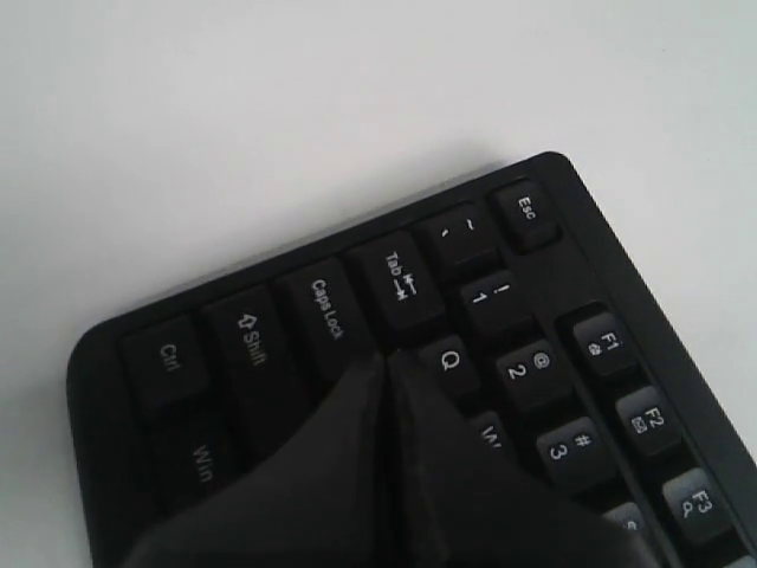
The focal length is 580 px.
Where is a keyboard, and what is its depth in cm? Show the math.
Position in the image: (500, 277)
Edge pixels: (71, 360), (690, 360)
Size in the image = 690 − 71 = 619 px
Actual size ≈ 14.7 cm
Distance from the camera = focal length × actual size / size in the image = 580 × 14.7 / 619 = 13.8 cm
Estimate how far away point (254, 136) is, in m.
0.177
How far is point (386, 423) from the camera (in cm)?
10.0
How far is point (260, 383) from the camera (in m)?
0.133
